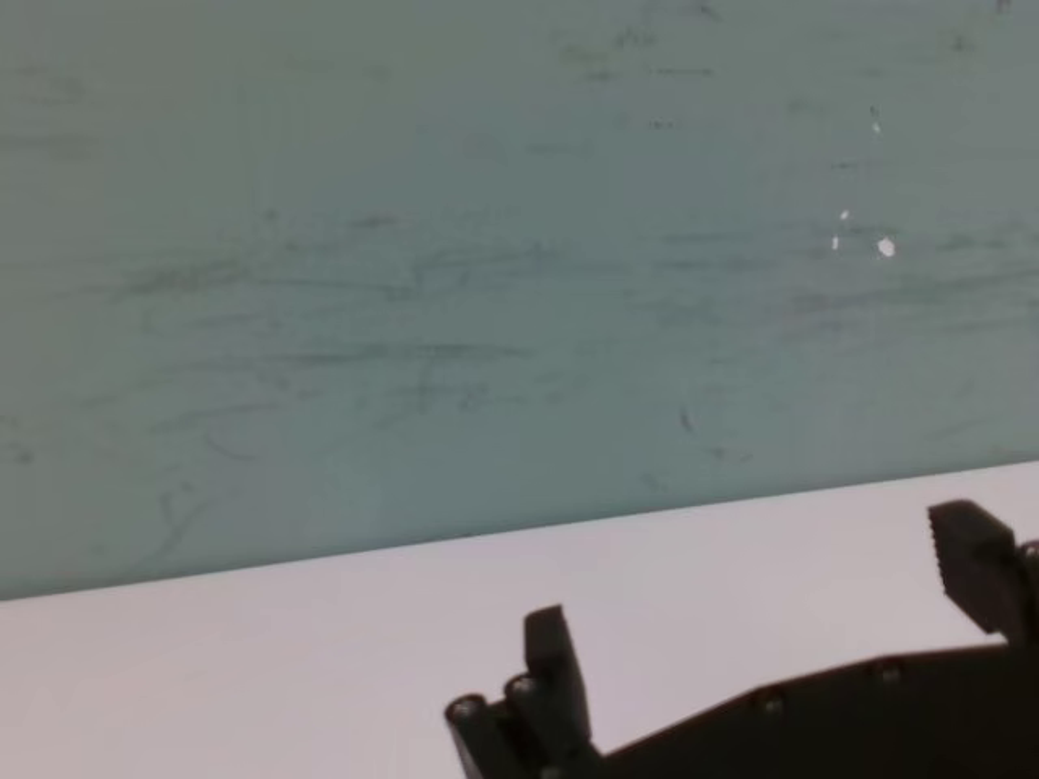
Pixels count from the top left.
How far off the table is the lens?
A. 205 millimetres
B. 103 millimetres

A

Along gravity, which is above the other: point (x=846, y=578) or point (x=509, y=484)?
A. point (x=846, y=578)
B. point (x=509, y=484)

B

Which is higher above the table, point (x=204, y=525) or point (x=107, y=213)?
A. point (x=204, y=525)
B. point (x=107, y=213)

B

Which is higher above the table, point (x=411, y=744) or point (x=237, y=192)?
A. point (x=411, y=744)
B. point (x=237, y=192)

B

